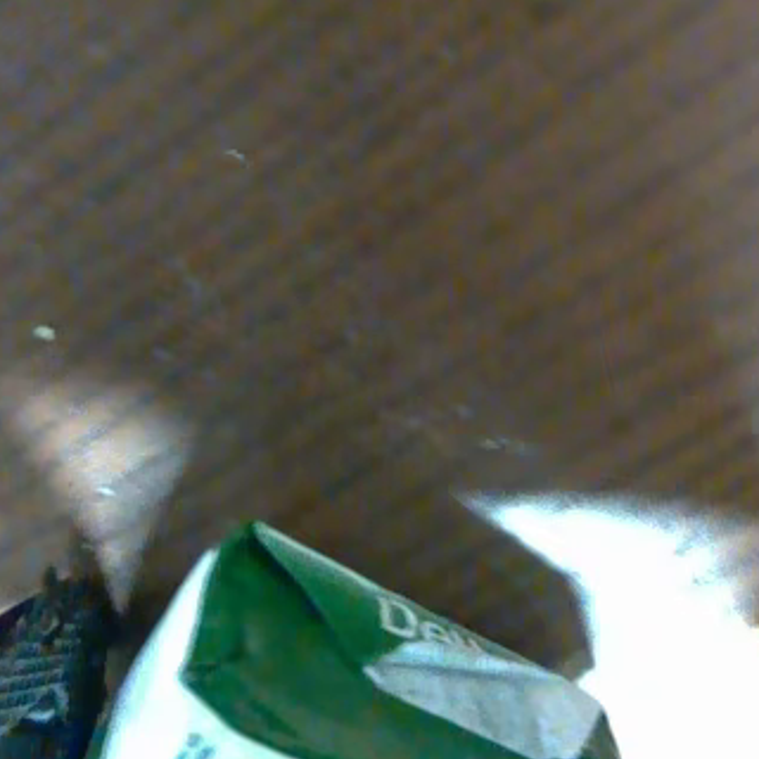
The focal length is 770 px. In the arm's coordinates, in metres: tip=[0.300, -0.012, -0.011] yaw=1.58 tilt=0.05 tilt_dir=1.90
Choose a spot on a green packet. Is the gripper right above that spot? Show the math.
Green packet: pixel (309, 686)
Going straight down, the gripper lands at: (438, 627)
Offset right in the image: about -0.013 m
Offset up in the image: about 0.014 m (as if seen from straight overhead; perspective puts the point's pixel below the landing spot)
Image right, in the arm's axes = (cos(yaw), sin(yaw)) = (cos(1.58), sin(1.58)) = (-0.009, 1.000)
Image up, in the arm's axes = (-sin(yaw), cos(yaw)) = (-1.000, -0.009)
Move = offset right * image right + offset up * image up = -0.013 * (-0.009, 1.000) + 0.014 * (-1.000, -0.009) = (-0.014, -0.013) m
Goal = tip + move = (0.300, -0.012) + (-0.014, -0.013) = (0.286, -0.025) m
Distance to move = sqrt((-0.014)^2 + (-0.013)^2) = 0.019 m
Lined up (within 0.02 m)? 0.019 < 0.02, so yes
